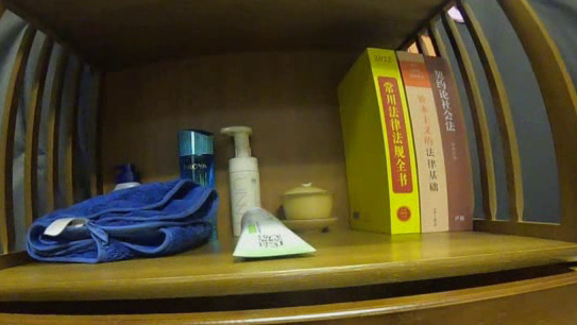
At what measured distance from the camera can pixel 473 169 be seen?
412 millimetres

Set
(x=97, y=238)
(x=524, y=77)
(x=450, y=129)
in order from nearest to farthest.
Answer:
(x=97, y=238) < (x=450, y=129) < (x=524, y=77)

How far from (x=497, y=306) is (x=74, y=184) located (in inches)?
20.35

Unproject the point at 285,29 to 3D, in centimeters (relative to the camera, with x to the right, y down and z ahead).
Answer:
(-0.2, -26.0, 54.3)

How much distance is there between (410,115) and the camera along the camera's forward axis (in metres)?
0.420

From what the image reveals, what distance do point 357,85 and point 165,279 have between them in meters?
0.408

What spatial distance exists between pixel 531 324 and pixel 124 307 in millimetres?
236

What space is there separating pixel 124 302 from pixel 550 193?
0.991m

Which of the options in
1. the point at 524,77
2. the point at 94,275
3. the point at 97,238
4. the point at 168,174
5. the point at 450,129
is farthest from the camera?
the point at 524,77

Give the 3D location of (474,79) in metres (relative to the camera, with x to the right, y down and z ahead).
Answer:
(0.238, -0.145, 0.404)

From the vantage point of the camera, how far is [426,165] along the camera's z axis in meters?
0.407

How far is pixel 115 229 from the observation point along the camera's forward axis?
0.895ft

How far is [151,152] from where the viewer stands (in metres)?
0.553

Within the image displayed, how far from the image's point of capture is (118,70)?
0.586 m

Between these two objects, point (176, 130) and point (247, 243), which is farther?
point (176, 130)

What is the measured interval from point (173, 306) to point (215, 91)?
1.573 ft

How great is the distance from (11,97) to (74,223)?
0.676 feet

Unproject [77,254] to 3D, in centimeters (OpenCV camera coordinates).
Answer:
(-19.5, 8.4, 26.9)

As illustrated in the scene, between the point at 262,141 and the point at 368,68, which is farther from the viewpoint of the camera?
the point at 262,141

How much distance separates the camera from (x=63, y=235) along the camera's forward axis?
275mm

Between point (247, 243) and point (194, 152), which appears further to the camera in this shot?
point (194, 152)

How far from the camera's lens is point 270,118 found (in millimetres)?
579

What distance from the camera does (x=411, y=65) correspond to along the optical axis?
43.8cm
